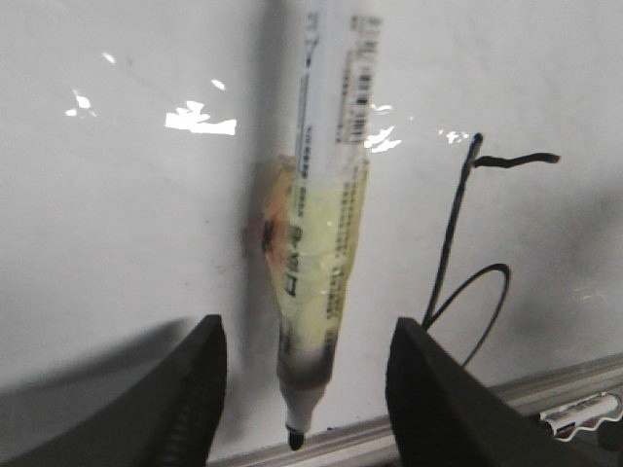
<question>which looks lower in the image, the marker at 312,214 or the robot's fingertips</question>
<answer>In the image, the robot's fingertips appear lower than the marker at 312,214.</answer>
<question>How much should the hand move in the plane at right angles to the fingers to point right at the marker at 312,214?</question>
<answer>Slide 0.1 cm right and 3.3 cm up.</answer>
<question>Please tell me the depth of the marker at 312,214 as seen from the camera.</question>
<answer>It's about 10.9 cm away.</answer>
